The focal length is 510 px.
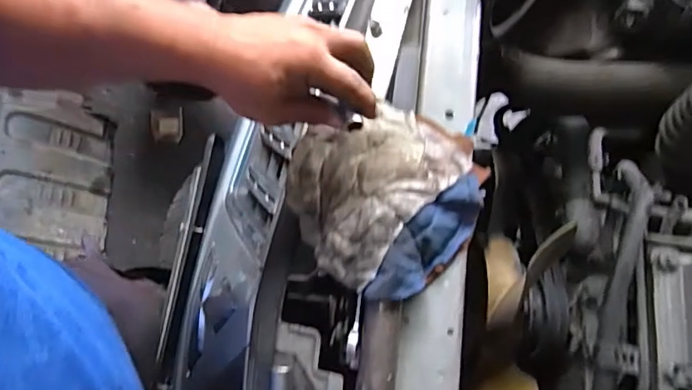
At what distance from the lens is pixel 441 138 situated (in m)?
0.481

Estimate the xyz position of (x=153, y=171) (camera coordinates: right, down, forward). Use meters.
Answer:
(-0.630, -0.077, 1.659)

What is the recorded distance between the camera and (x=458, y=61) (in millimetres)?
517

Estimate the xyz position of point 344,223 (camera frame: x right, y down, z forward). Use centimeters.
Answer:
(-0.1, 2.5, 43.9)

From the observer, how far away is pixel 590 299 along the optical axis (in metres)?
0.604

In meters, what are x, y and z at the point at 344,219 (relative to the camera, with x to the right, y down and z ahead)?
(-0.001, 0.021, 0.440)

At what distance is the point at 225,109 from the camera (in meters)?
1.595

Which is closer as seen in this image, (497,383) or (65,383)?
(65,383)

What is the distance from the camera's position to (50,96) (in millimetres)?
1459

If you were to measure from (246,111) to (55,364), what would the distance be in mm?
214

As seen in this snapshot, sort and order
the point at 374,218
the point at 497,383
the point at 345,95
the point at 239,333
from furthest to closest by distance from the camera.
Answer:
the point at 497,383, the point at 239,333, the point at 374,218, the point at 345,95

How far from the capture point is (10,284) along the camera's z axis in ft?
0.803

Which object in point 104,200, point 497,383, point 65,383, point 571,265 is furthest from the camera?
point 104,200

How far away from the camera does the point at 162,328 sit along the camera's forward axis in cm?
69.1

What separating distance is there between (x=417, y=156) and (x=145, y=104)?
142.8 centimetres

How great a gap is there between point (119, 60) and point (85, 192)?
1309mm

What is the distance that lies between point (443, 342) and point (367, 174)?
0.158 metres

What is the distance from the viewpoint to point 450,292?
1.452 ft

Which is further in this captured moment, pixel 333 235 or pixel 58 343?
pixel 333 235

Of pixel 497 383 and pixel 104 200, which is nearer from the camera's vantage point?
pixel 497 383

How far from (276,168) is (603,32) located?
1.740 ft

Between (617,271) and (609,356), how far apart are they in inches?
3.08

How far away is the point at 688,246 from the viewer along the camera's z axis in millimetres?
491
